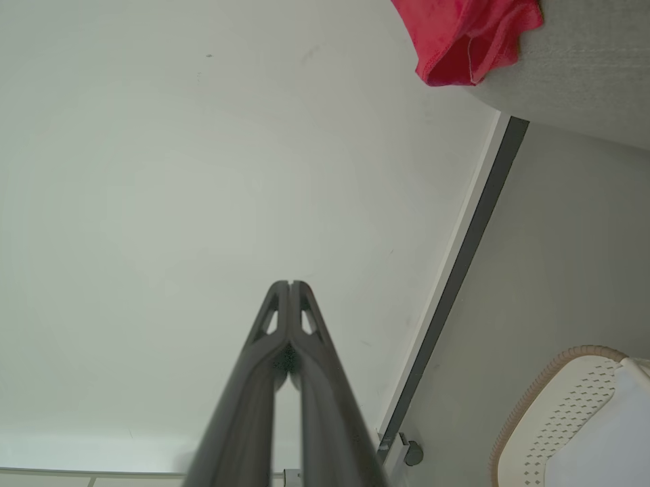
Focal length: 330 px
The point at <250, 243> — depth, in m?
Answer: 0.697 m, roughly.
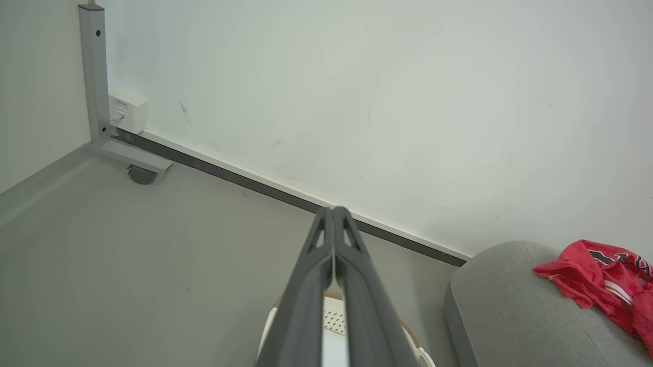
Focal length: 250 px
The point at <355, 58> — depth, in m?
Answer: 0.582 m, roughly.
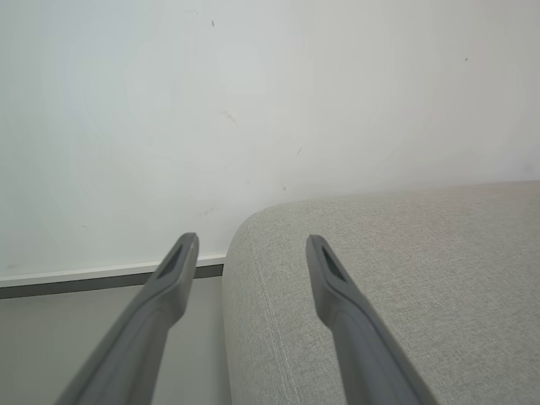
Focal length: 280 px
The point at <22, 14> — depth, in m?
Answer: 0.427 m, roughly.
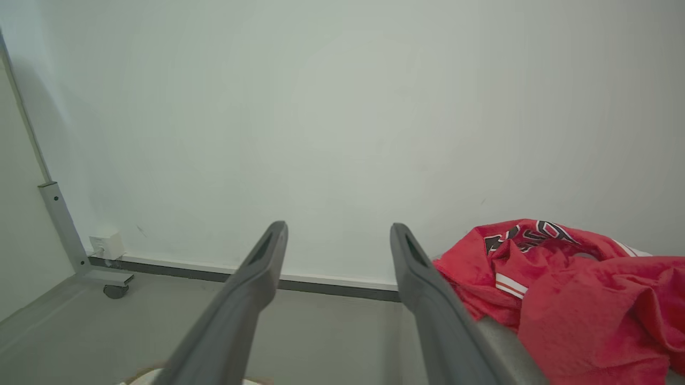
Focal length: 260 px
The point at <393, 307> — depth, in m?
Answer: 0.795 m, roughly.
